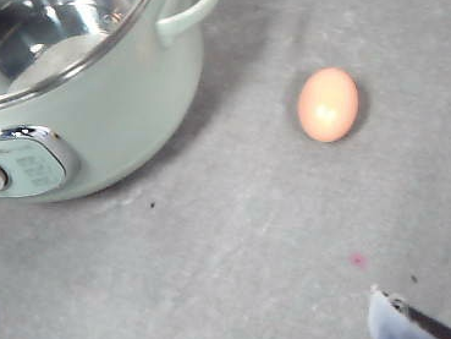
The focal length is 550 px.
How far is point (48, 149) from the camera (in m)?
0.354
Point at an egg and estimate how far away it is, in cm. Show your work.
Position in the image: (328, 104)
Edges: (328, 67), (328, 141)
Span in the image = 141 - 67 = 74 px
True span ≈ 5.5 cm
Depth = focal length × true span / span in the image = 550 × 5.5 / 74 = 40.9 cm
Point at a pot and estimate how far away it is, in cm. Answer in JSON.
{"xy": [56, 88], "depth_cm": 32.7}
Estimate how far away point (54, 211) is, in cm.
44.4
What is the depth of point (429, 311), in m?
0.351
